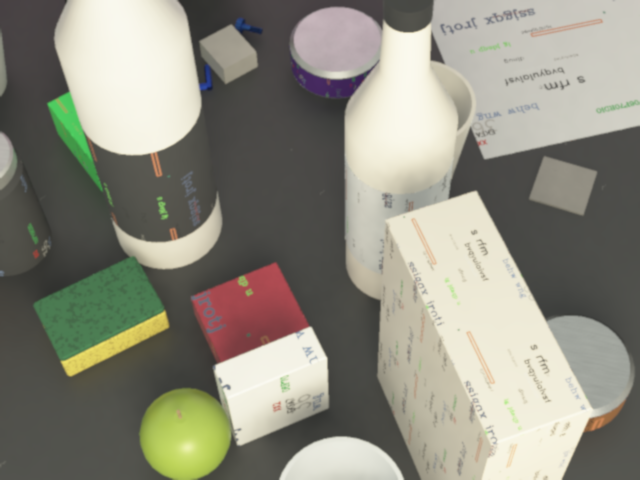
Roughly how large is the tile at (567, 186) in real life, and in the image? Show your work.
True size ≈ 4.5 cm
Edge pixels: (537, 177), (589, 193)
Size in the image = sqrt((589 - 537)^2 + (193 - 177)^2) = 54 px
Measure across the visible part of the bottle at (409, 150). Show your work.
True size ≈ 7.3 cm
Edge pixels: (345, 150), (453, 150)
Size in the image = 453 - 345 = 108 px
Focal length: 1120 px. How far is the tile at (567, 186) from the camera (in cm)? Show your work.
Depth = focal length * true size / size in the image = 1120 * 4.5 / 54 = 93.3 cm
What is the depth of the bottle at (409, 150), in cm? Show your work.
Depth = focal length * true size / size in the image = 1120 * 7.3 / 108 = 75.7 cm
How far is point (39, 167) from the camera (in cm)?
96.9
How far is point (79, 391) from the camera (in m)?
0.854
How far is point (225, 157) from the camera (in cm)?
97.0
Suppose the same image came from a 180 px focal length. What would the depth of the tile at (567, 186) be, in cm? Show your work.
Depth = focal length * true size / size in the image = 180 * 4.5 / 54 = 15.0 cm
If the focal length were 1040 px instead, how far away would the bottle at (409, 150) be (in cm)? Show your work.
Depth = focal length * true size / size in the image = 1040 * 7.3 / 108 = 70.3 cm
